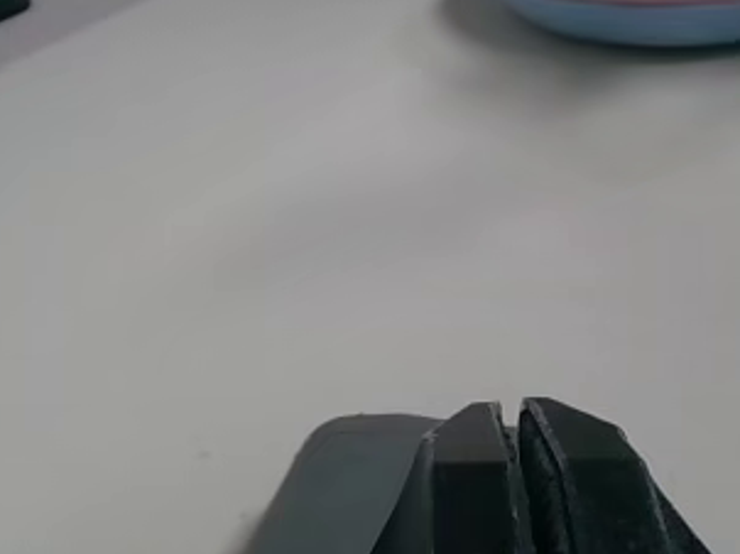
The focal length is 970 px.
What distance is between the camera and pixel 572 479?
73 millimetres

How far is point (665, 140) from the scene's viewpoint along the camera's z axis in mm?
337

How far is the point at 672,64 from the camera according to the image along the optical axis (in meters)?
0.385

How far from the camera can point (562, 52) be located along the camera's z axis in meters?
0.409

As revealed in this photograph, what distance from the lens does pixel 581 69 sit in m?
0.392

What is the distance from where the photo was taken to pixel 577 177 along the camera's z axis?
326 millimetres
